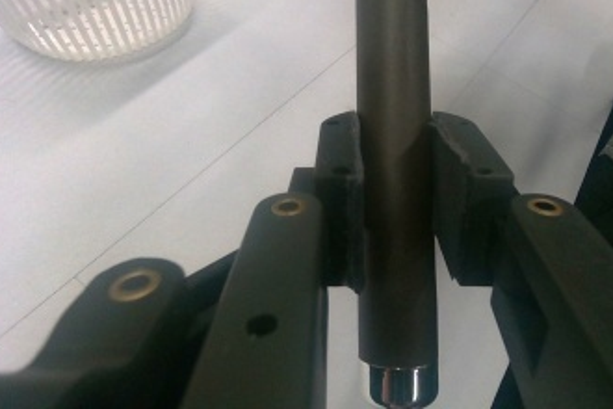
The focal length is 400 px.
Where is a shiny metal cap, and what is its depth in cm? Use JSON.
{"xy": [398, 383], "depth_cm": 10.1}
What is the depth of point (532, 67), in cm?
35.1
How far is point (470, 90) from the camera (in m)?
0.321
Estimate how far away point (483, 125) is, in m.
0.302
